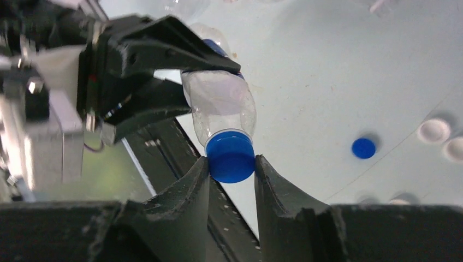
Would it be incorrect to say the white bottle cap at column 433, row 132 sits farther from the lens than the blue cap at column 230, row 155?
no
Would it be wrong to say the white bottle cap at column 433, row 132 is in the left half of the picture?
yes
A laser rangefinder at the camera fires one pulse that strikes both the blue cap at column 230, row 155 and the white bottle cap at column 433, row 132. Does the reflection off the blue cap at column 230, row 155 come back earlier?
yes
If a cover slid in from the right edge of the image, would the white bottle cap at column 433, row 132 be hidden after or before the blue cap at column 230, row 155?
before
